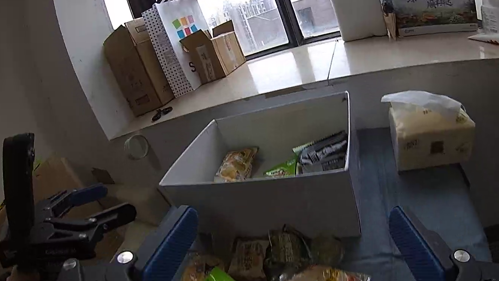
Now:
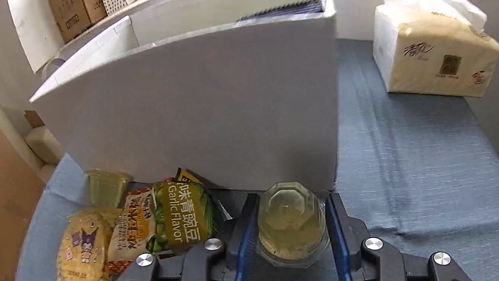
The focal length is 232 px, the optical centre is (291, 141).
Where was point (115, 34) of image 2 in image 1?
[208, 135]
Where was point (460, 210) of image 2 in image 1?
hidden
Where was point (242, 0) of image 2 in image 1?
[299, 115]
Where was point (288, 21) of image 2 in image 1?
[330, 173]
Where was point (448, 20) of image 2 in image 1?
[433, 117]
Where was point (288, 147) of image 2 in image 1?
[334, 216]
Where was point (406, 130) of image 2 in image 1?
[406, 197]
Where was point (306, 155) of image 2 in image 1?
[343, 219]
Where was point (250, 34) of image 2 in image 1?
[316, 177]
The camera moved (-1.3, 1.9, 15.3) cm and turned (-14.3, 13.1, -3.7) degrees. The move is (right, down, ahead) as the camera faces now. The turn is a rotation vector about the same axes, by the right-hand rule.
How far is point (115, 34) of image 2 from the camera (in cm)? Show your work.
Match in image 1: (208, 135)
Lens distortion: too large to triangulate
Depth by eye: about 23.4 cm
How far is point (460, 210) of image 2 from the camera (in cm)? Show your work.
Match in image 1: hidden, so can't triangulate
Depth by eye: about 13.1 cm
